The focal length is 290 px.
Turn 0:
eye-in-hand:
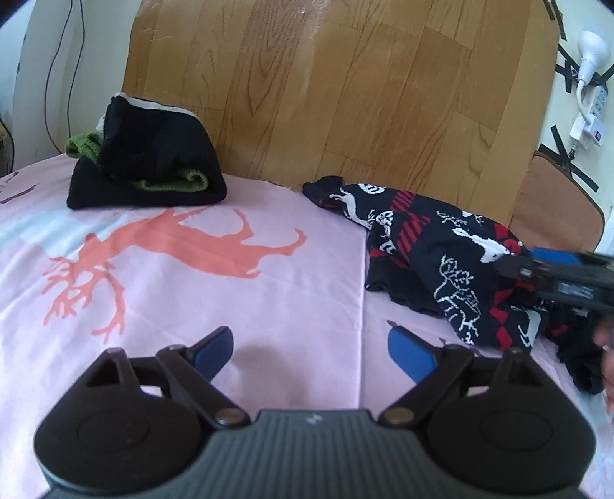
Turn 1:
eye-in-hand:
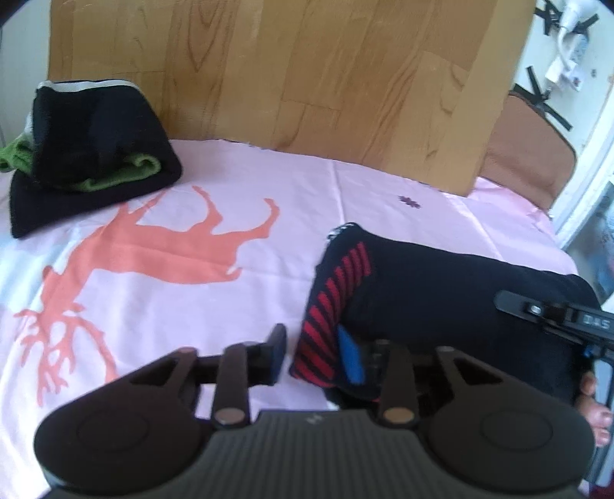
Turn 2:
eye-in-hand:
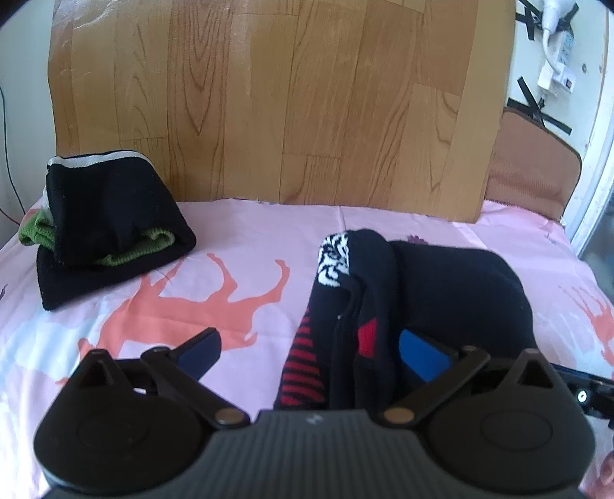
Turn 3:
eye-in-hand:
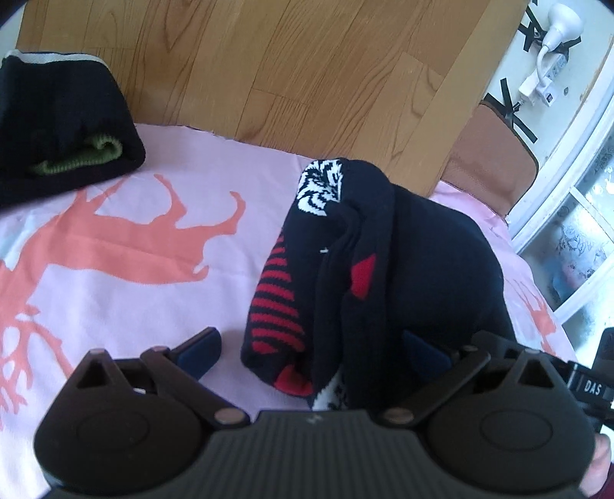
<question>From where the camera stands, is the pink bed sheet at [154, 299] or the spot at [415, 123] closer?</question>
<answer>pink bed sheet at [154, 299]</answer>
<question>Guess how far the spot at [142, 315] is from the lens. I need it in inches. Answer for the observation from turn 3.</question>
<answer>5.2</answer>
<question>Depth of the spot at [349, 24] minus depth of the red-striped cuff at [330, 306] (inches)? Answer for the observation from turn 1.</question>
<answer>4.8</answer>
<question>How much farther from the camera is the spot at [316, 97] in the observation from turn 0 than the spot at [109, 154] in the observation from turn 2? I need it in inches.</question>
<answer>4.0</answer>
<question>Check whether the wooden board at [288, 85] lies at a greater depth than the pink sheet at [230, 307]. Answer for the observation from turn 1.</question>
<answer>Yes</answer>
